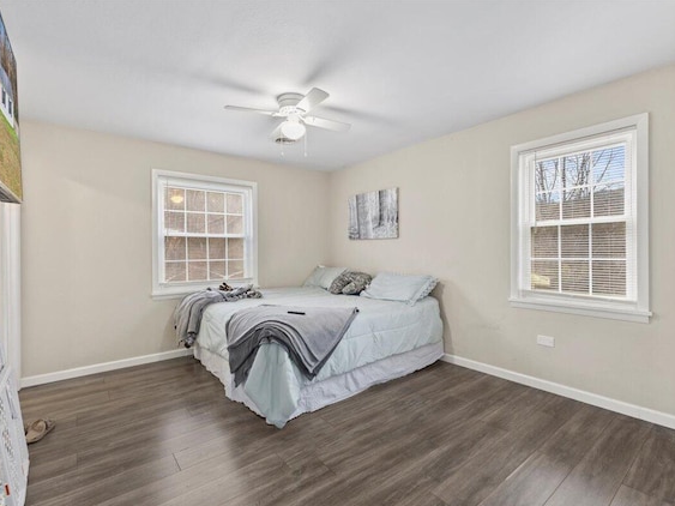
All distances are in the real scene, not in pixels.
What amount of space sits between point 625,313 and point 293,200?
395 centimetres

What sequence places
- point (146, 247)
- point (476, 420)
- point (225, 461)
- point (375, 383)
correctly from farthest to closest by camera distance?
point (146, 247)
point (375, 383)
point (476, 420)
point (225, 461)

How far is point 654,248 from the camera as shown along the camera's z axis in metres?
2.33

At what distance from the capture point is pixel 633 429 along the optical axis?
224 cm

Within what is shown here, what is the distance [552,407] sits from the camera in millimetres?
2585

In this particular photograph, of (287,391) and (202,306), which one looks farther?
(202,306)

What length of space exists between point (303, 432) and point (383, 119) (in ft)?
9.04

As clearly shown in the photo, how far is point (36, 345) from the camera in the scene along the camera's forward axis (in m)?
3.19

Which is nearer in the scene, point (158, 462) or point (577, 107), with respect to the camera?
point (158, 462)

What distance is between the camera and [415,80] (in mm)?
2493

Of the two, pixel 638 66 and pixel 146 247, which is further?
pixel 146 247

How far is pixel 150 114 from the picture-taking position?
309 cm

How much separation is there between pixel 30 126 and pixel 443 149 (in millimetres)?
4066

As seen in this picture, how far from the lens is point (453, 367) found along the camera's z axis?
3.49m

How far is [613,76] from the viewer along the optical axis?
2417 millimetres

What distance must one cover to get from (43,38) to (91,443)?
8.21 ft

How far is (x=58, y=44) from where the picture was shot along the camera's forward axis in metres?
2.08

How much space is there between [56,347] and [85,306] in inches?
17.0

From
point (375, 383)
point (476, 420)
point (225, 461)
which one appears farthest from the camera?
point (375, 383)

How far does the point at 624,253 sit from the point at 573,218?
0.45m

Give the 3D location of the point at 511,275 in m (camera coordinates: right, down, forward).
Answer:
(1.64, 0.21, 3.12)

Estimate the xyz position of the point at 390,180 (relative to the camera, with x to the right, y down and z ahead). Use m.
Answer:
(0.69, -0.94, 4.33)

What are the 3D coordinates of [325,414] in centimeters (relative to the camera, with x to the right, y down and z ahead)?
(-9, 121, 252)
